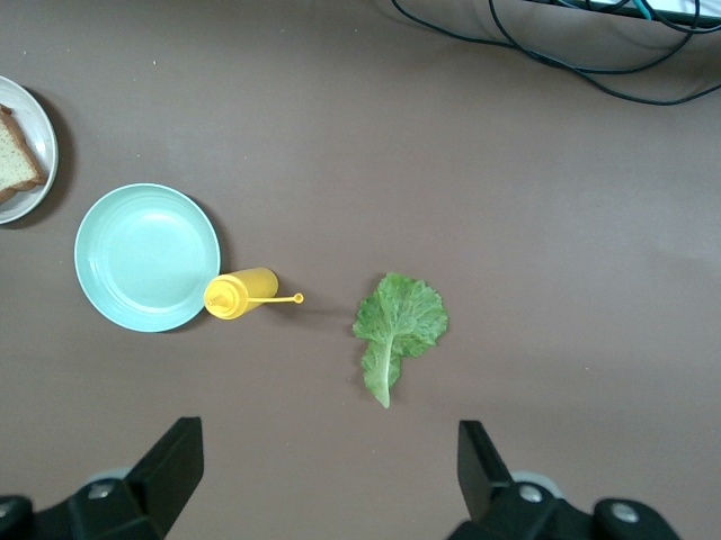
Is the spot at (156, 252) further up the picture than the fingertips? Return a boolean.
True.
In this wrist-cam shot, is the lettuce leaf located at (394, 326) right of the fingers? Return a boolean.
True
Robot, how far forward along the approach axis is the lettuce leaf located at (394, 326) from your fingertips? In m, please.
Depth-wise, along the approach, the lettuce leaf located at (394, 326) lies in front of the fingers by 0.408 m.
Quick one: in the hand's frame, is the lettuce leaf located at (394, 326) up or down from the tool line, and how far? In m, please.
For the arm to point straight at the lettuce leaf located at (394, 326), its up/down shift in gripper coordinates is 0.060 m down.
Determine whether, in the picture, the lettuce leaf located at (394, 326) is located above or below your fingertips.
The lettuce leaf located at (394, 326) appears above the fingertips in the picture.
